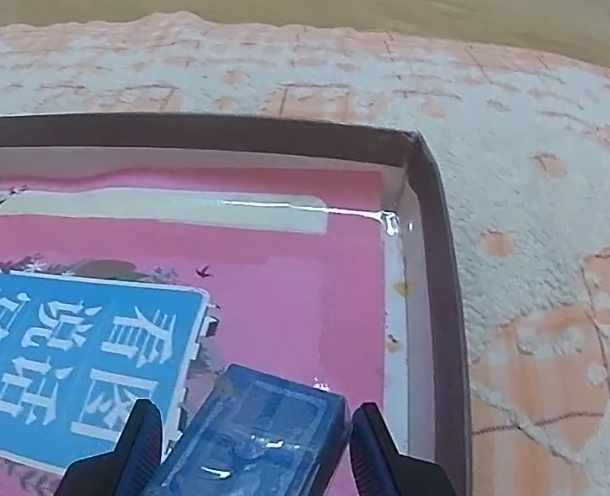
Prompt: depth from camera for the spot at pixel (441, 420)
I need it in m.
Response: Maybe 0.138 metres.

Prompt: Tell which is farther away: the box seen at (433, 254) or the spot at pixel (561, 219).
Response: My answer is the spot at pixel (561, 219).

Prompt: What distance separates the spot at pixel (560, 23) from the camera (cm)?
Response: Roughly 59.9 centimetres.

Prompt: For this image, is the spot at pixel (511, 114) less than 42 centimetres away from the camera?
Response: yes

